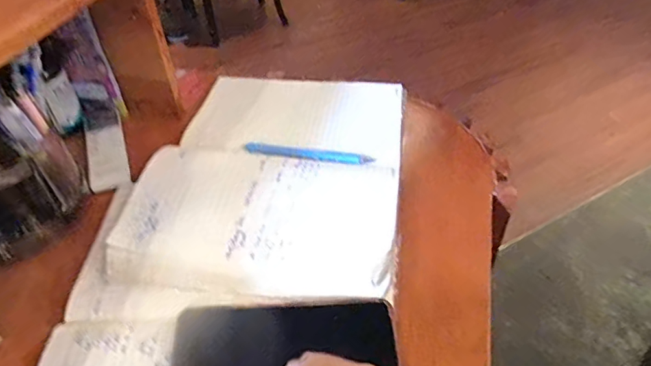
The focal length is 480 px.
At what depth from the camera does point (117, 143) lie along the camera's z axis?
1.851ft

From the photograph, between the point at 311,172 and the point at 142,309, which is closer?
the point at 142,309

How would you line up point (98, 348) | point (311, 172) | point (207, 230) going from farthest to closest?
1. point (311, 172)
2. point (207, 230)
3. point (98, 348)

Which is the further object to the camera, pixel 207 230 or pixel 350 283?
pixel 207 230

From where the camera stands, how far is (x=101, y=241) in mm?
437

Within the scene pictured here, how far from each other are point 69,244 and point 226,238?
16.5cm

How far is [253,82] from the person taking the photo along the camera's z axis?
2.102ft

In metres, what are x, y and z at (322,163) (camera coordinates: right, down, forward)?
(-0.003, -0.020, 0.508)

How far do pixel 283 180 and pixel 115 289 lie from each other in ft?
0.59

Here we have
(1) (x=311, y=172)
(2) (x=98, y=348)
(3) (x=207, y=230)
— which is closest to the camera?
(2) (x=98, y=348)

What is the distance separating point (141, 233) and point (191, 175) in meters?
0.08

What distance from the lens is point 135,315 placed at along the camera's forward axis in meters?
0.39

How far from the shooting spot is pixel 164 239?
436 mm

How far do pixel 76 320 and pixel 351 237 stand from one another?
0.24 meters

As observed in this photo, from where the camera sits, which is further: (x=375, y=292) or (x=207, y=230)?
(x=207, y=230)

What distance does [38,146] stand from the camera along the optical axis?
0.42 metres

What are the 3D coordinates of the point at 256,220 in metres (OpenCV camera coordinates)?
(-0.065, 0.035, 0.450)

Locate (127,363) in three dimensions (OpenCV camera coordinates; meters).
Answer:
(-0.149, 0.136, 0.361)

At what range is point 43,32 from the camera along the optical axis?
1.123 feet

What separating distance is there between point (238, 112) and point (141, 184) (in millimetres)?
170

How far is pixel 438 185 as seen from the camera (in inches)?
20.45

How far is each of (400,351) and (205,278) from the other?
0.562 ft

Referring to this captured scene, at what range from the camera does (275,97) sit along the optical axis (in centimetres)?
61.7
